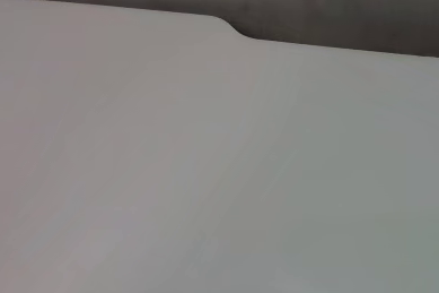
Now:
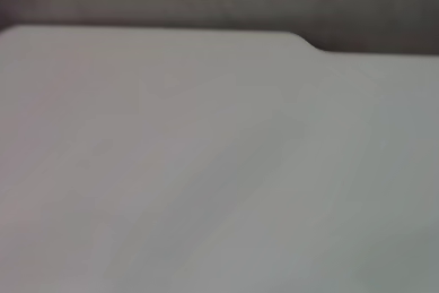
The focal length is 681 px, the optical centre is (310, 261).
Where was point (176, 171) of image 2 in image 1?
[89, 144]
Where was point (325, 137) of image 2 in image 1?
[241, 118]
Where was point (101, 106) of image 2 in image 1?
[15, 74]
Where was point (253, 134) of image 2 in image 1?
[170, 111]
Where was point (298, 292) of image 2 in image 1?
[203, 269]
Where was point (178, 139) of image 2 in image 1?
[93, 112]
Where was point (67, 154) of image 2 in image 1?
out of view
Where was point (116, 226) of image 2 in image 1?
[23, 197]
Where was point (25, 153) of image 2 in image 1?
out of view
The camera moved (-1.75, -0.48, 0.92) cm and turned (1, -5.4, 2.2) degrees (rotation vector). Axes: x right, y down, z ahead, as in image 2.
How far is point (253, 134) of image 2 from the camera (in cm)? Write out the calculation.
In image 1: (170, 111)
Lens distortion: small
With the camera's turn undone = (170, 111) rotated by (-1, 5.4, -2.2) degrees = (231, 130)
Shift in x = 231 − 253 = -22 px
Pixels from centre = 231 − 310 = -79 px
Depth = (focal length × move right − pixels from centre × move ahead) ÷ shift = (681 × (-1.75) − (-79) × 0.92) ÷ (-22) = (-1191.75 − (-72.68)) ÷ (-22) = -1119.07 ÷ (-22) = 50.9 cm
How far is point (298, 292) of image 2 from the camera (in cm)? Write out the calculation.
In image 1: (203, 269)
Lens distortion: small
With the camera's turn undone = (203, 269) rotated by (-1, 5.4, -2.2) degrees = (269, 284)
Shift in x = 269 − 298 = -29 px
Pixels from centre = 269 − 310 = -41 px
Depth = (focal length × move right − pixels from centre × move ahead) ÷ shift = (681 × (-1.75) − (-41) × 0.92) ÷ (-29) = (-1191.75 − (-37.72)) ÷ (-29) = -1154.03 ÷ (-29) = 39.8 cm
